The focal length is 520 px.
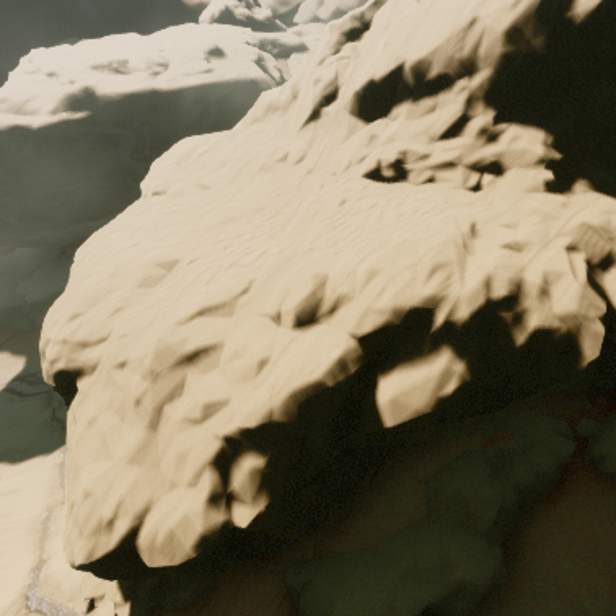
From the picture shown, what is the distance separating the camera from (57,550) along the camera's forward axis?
2299 centimetres

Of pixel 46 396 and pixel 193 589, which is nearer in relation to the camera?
pixel 193 589

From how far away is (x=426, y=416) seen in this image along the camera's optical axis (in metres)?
10.9

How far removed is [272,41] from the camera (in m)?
59.6

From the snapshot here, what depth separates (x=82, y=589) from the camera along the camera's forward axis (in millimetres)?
17556

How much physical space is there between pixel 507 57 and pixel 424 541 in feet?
39.7

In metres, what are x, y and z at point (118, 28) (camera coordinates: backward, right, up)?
(-68.85, -23.47, 35.47)

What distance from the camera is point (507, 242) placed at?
37.7ft

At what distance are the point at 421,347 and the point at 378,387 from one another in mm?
1290

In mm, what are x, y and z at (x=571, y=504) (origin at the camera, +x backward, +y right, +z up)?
(-11234, 5995, -4442)

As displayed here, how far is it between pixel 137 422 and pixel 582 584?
10622 millimetres

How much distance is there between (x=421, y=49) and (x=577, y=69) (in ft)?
14.8

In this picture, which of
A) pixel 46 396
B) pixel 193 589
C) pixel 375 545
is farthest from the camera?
pixel 46 396

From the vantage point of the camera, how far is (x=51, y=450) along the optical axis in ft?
117

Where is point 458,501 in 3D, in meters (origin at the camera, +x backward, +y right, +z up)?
(-11.73, 3.53, -4.44)

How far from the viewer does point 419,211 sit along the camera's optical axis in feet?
42.3

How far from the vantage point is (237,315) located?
13.7m

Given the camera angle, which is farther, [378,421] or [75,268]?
[75,268]

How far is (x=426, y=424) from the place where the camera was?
35.9 feet

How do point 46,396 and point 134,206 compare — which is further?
point 46,396

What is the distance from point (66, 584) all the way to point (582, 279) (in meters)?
20.0

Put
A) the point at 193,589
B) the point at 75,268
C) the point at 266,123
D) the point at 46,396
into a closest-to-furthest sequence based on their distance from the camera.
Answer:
the point at 193,589 → the point at 75,268 → the point at 266,123 → the point at 46,396

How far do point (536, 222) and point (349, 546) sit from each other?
345 inches
